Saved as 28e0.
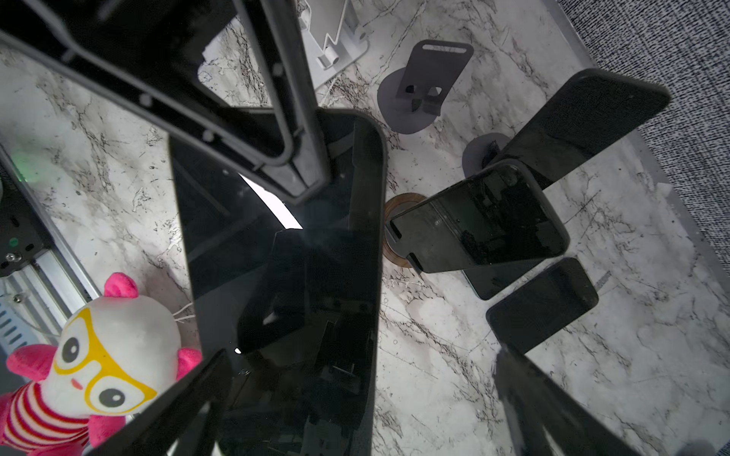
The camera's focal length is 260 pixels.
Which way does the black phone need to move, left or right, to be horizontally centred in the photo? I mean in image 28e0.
left
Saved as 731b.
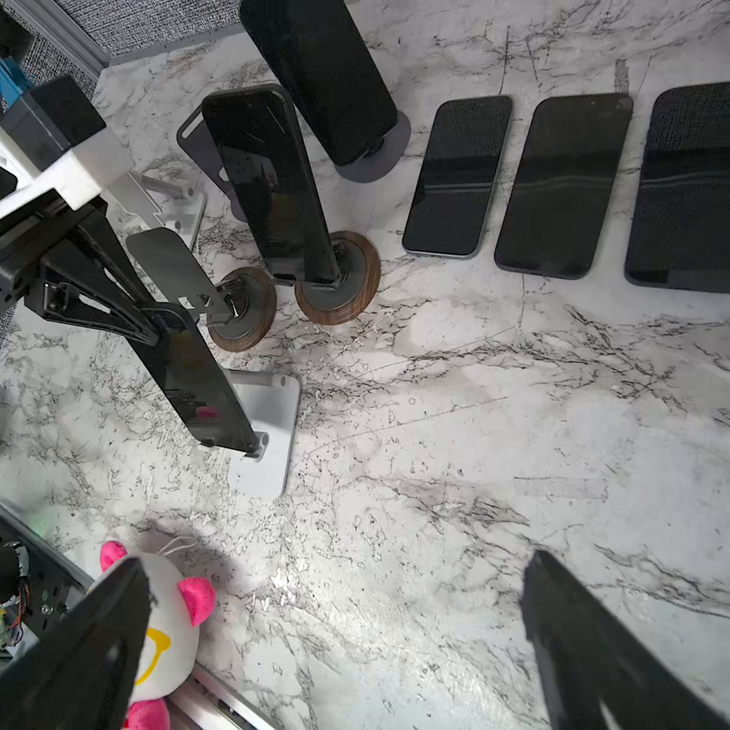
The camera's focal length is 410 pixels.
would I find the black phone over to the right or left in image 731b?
left
